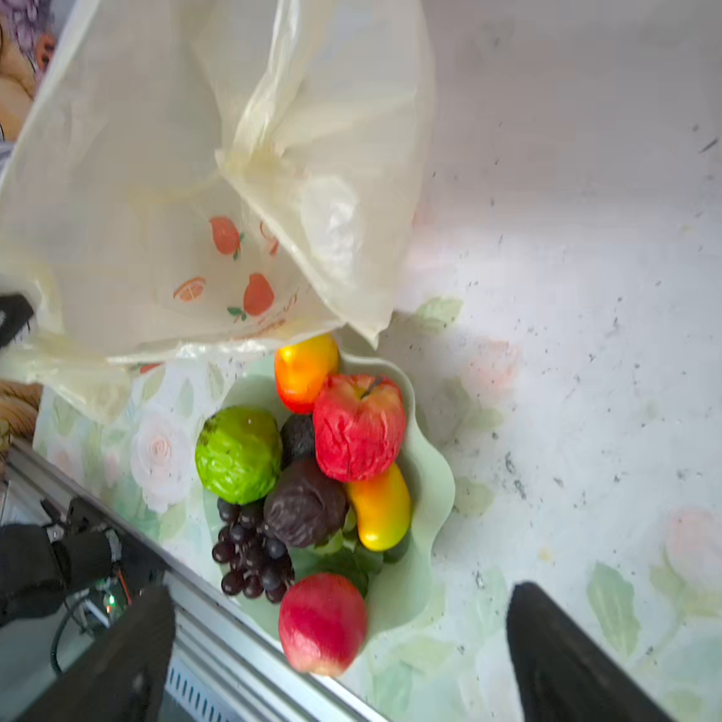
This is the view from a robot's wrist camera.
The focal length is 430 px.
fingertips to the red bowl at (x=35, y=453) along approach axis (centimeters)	Can't see any red bowl
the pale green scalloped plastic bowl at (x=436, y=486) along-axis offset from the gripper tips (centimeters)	16.9
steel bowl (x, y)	No steel bowl visible
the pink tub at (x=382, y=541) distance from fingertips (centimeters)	Not in view
